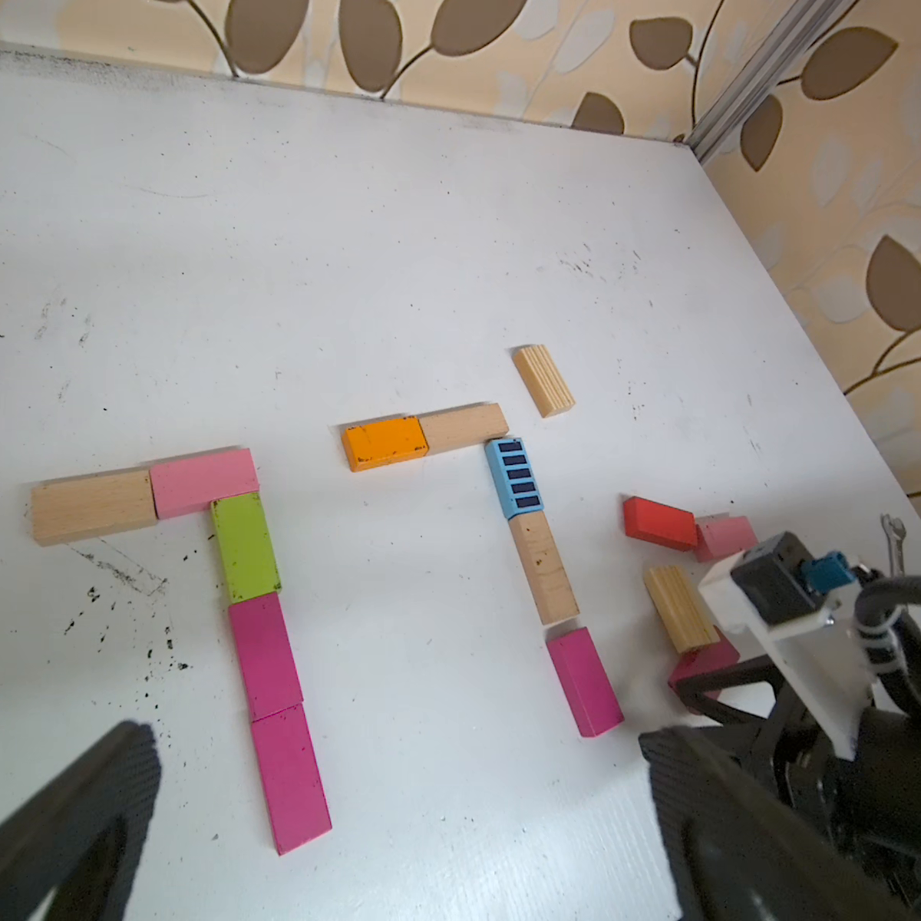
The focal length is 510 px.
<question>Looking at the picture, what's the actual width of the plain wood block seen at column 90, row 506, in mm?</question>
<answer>33mm</answer>
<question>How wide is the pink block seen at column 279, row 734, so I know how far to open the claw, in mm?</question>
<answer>29mm</answer>
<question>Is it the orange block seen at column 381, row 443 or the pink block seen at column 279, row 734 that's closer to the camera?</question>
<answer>the pink block</answer>
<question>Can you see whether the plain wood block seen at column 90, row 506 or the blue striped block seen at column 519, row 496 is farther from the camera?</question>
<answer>the blue striped block</answer>
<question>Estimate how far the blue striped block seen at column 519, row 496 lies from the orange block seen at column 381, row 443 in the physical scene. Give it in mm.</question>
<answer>112mm</answer>
